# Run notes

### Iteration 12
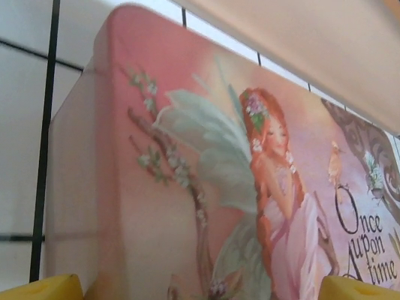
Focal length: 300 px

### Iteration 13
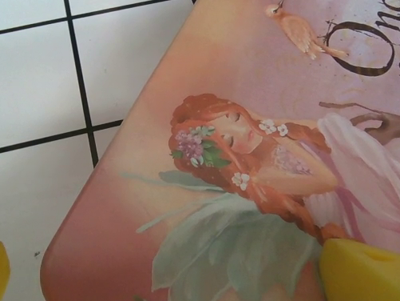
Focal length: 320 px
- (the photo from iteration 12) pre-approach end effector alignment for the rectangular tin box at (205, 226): 0.1 centimetres to the right and 1.9 centimetres up
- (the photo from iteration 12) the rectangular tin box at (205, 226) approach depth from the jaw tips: 0.8 centimetres
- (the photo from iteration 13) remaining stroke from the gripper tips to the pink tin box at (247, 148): 2.6 centimetres
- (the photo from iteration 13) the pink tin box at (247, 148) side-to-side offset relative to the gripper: 2.9 centimetres to the right
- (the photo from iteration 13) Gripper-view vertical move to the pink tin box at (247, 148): up
